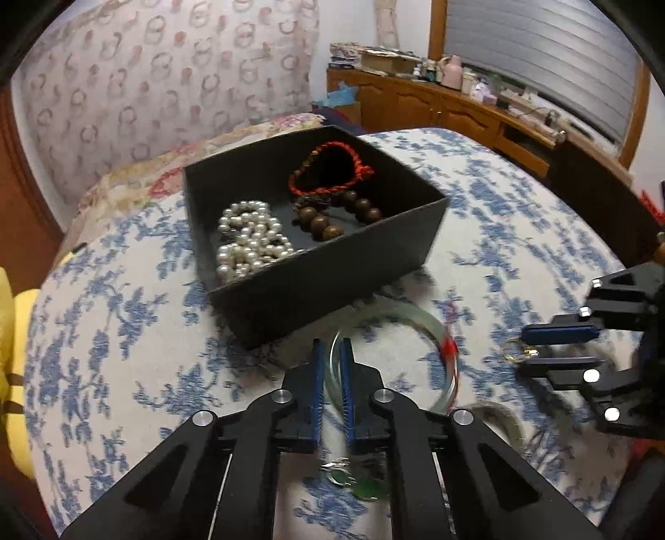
Prompt: Tell me if the green pendant at (366, 486) is beyond 0.06 meters from the camera.
Response: yep

Prompt: Can you estimate how far the black box at (333, 270) is from the green pendant at (366, 486)?
Response: approximately 0.101 meters

Prompt: Q: distance between pixel (199, 263) and pixel (392, 206)?
Response: approximately 0.127 meters

Prompt: I need the actual distance from pixel (245, 95) to pixel (125, 324), not the on-screen one.
Response: approximately 2.012 meters

